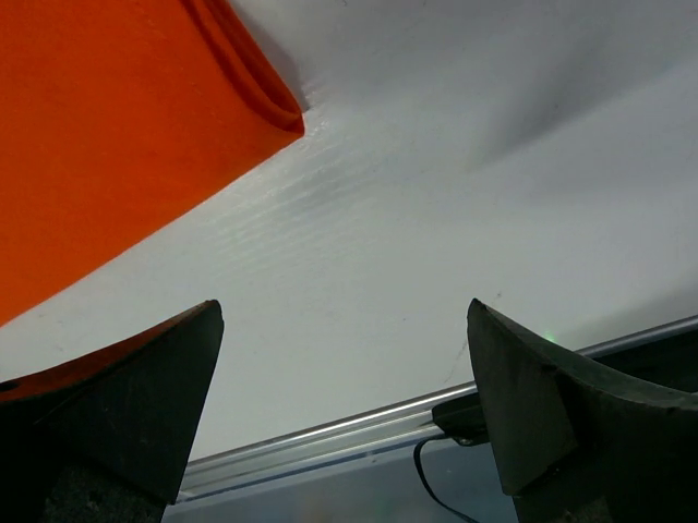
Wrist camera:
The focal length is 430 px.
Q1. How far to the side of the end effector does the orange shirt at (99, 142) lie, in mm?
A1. Left: 93 mm.

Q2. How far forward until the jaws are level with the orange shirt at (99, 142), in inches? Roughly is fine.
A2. 2 in.

